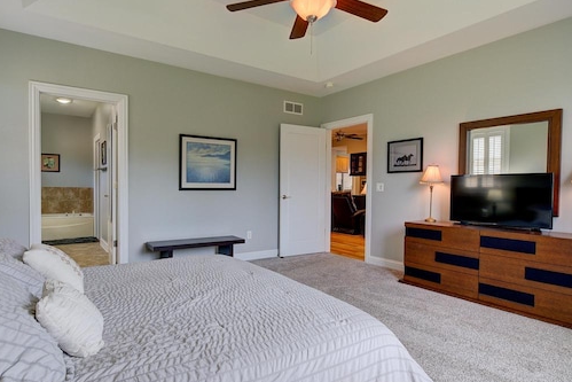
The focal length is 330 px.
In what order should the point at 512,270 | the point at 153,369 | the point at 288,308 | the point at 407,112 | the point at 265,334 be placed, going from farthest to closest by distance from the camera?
the point at 407,112
the point at 512,270
the point at 288,308
the point at 265,334
the point at 153,369

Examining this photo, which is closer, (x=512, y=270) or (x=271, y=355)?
(x=271, y=355)

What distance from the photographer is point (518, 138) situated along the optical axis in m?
3.49

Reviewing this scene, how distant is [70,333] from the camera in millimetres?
921

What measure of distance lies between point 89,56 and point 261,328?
3.71 metres

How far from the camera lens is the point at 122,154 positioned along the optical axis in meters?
3.69

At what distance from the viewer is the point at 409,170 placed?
4368 millimetres

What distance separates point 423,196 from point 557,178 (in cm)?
129

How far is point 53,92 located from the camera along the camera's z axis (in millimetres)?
3268

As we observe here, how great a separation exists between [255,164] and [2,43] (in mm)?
3131

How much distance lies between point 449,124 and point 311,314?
11.4 feet

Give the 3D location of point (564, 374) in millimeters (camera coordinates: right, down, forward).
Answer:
(1641, 1091, 2066)

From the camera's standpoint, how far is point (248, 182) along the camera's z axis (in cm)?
475

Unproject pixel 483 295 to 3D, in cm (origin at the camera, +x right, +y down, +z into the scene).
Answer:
(185, 99, 324)

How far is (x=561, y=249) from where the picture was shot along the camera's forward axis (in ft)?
9.24

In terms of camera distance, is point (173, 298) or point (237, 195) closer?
point (173, 298)

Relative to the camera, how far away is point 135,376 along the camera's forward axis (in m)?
0.85

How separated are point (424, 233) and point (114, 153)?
12.4 ft

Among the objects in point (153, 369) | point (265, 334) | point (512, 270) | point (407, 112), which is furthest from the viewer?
point (407, 112)

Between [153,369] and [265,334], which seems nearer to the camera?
[153,369]

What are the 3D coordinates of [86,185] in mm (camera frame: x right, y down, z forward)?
(-4572, -128, 7093)

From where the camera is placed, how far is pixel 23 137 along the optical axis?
311 centimetres

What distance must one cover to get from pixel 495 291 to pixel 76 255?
18.0 feet
